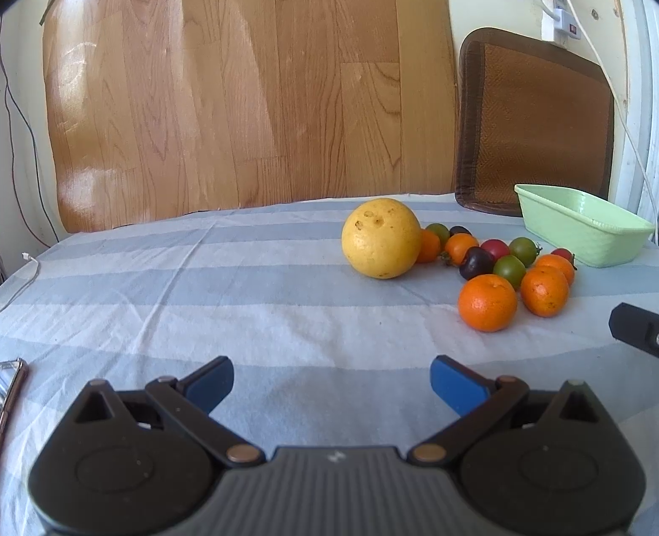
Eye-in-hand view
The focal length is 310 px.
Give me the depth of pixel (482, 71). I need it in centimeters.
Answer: Around 37.5 cm
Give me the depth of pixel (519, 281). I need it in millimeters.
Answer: Around 219 mm
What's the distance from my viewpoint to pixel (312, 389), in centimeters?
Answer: Around 16.2 cm
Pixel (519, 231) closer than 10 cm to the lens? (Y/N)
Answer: N
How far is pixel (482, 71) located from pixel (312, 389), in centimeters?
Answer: Around 49.3 cm
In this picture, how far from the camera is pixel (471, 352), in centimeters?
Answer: Around 17.6 cm
